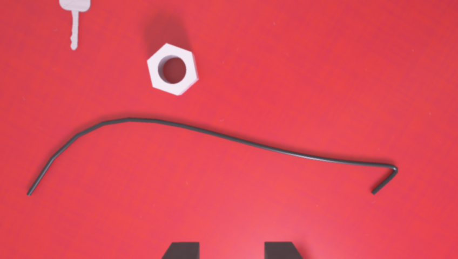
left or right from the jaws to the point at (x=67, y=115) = left
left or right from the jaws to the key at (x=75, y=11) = left
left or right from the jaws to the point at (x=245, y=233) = right
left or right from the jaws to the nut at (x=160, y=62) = left
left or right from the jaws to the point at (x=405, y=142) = right
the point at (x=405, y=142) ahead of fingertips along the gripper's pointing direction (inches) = 7.1
